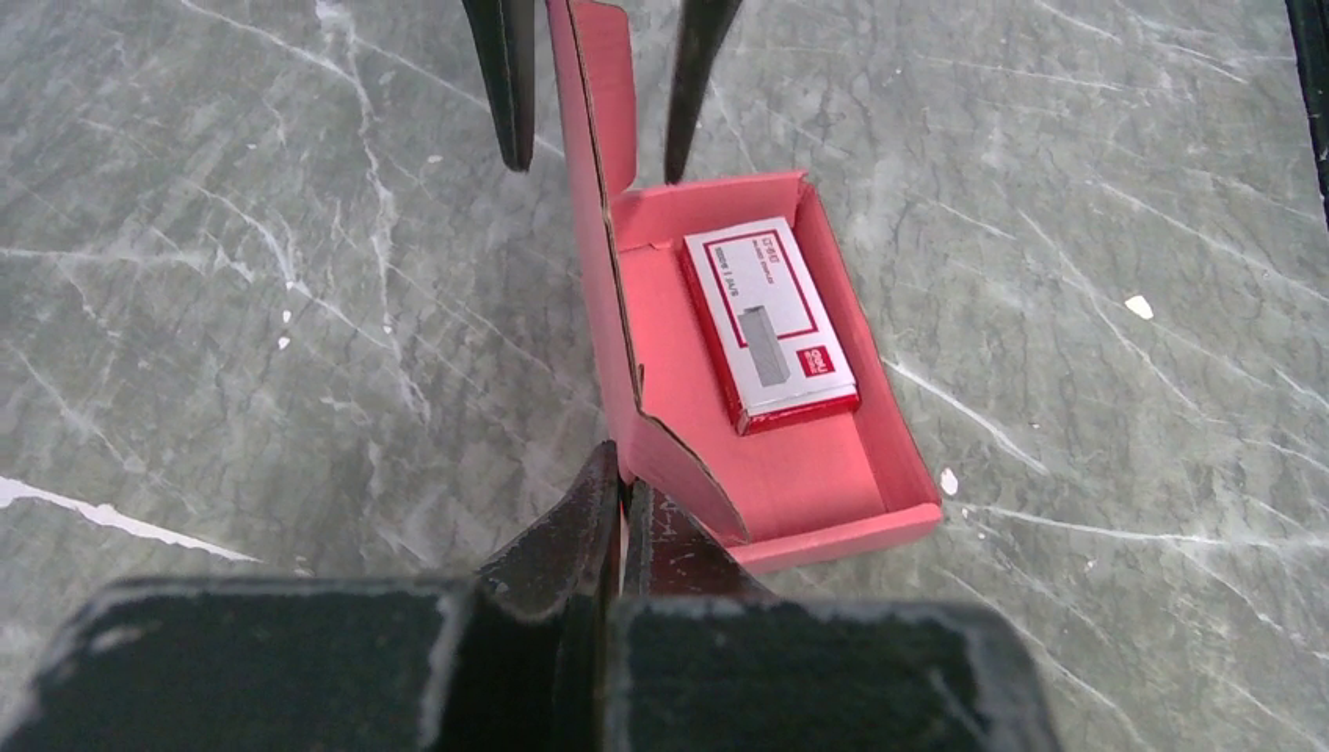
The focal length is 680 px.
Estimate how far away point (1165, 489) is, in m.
0.214
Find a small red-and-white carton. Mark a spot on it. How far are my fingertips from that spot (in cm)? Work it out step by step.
Where the fingertips would meet: at (635, 459), depth ≈ 14.9 cm
Small red-and-white carton: at (778, 356), depth ≈ 21.2 cm
Ahead = object depth − fingertip depth = 21.2 − 14.9 = 6.3 cm
Right of the fingertips ≈ 4.2 cm
Down from the fingertips ≈ -2.5 cm
Straight-line distance = √(ahead² + right² + down²) = √(6.3² + 4.2² + (-2.5)²) = 8.0 cm
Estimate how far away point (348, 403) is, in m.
0.223
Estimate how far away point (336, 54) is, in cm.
29.7
